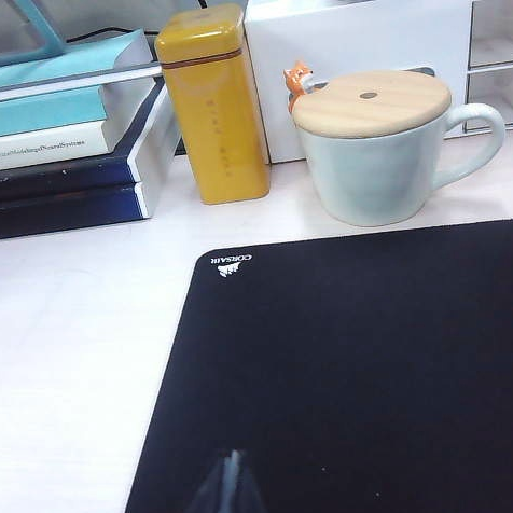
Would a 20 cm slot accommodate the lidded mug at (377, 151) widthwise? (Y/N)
Y.
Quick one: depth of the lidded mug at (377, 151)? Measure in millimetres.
291 mm.
